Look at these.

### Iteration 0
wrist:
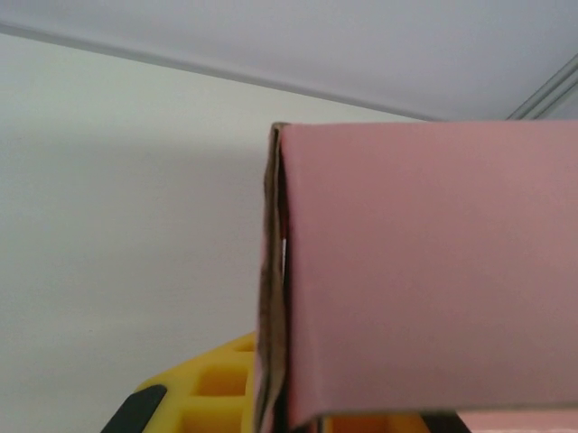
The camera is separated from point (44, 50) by 328 millimetres.

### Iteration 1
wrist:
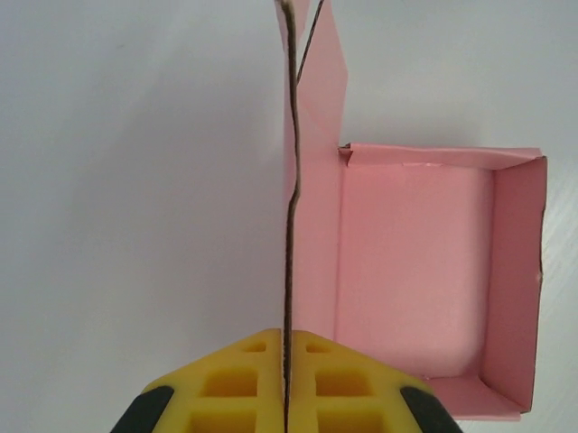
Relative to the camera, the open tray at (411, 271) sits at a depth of 234 millimetres.
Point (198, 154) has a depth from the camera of 256 millimetres.
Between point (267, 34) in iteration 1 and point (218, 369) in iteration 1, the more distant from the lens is point (267, 34) in iteration 1.
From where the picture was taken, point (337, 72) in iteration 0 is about 515 millimetres away.

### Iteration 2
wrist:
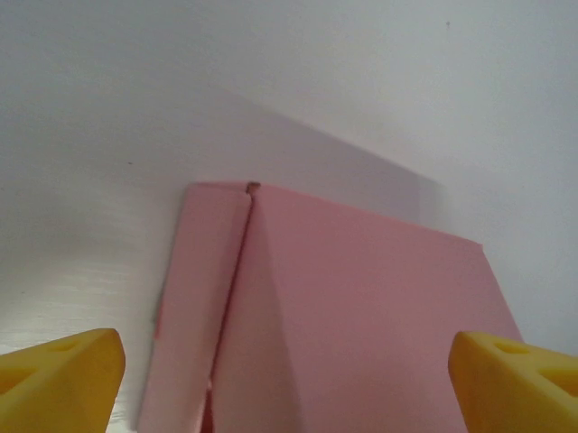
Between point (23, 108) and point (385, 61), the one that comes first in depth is point (23, 108).
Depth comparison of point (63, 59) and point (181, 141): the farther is point (181, 141).
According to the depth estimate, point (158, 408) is 128 millimetres from the camera.
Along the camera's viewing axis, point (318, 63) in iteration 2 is 160 millimetres out.
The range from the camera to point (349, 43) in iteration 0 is 480 millimetres.

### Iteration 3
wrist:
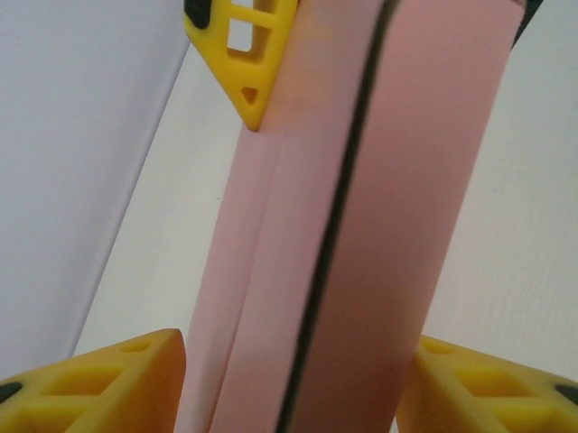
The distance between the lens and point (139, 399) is 67 millimetres.
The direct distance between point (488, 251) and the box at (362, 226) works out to 165 millimetres.

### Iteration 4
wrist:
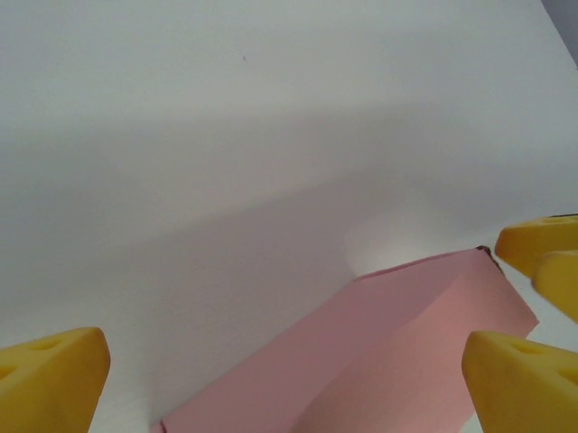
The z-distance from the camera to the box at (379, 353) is 137 millimetres.
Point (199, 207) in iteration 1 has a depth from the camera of 254 millimetres.

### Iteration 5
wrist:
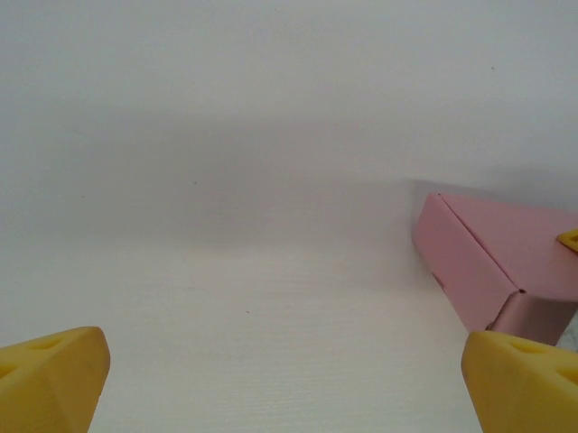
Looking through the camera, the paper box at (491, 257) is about 167 millimetres away.
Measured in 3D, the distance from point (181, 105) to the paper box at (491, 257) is 225 millimetres.
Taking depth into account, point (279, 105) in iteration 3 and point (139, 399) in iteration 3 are 73 millimetres apart.
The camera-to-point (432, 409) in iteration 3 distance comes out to 68 millimetres.
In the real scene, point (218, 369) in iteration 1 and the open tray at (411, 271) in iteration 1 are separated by 190 millimetres, point to point.
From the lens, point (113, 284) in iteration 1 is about 254 millimetres away.
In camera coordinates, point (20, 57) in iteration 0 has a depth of 312 millimetres.
